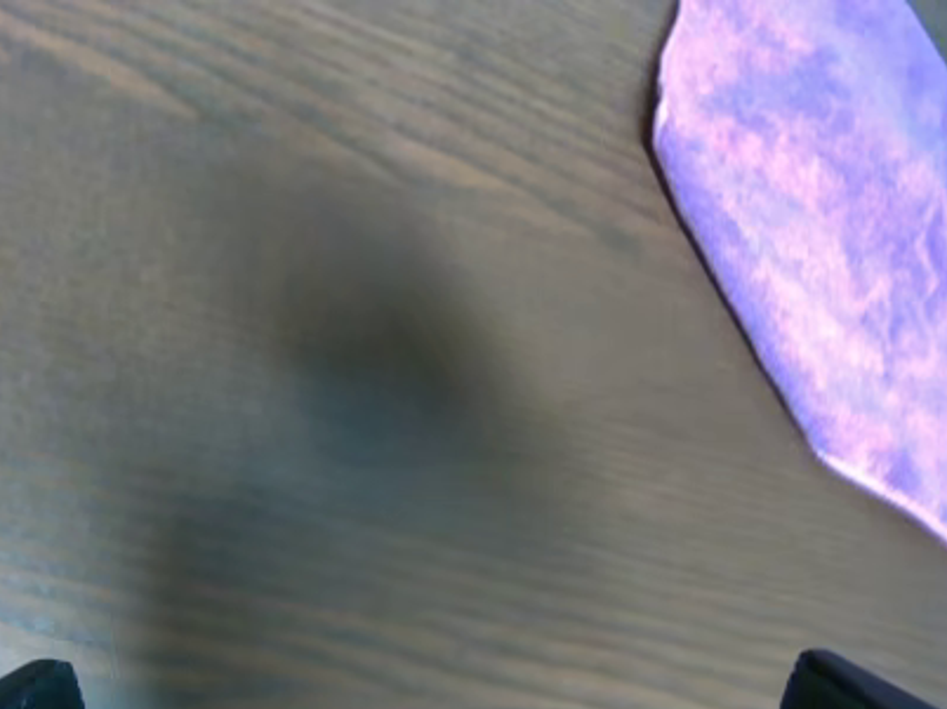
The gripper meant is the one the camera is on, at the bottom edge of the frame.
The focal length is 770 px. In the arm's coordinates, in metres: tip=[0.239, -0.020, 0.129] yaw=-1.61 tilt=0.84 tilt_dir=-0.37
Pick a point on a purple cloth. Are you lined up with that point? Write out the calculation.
Purple cloth: pixel (891, 281)
Where the gripper would land if lowered vertically: (246, 684)
Error right in the picture: about 0.281 m
Error up in the picture: about 0.180 m
Picture right, in the arm's axes = (cos(yaw), sin(yaw)) = (cos(-1.61), sin(-1.61)) = (-0.039, -0.999)
Picture up, in the arm's axes = (-sin(yaw), cos(yaw)) = (0.999, -0.039)
Move = error right * picture right + error up * picture up = 0.281 * (-0.039, -0.999) + 0.180 * (0.999, -0.039) = (0.169, -0.288) m
New position = tip + move = (0.239, -0.020) + (0.169, -0.288) = (0.408, -0.308) m
Distance to move = sqrt(0.169^2 + (-0.288)^2) = 0.334 m
Lined up (within 0.02 m)? 0.334 >= 0.02, so no
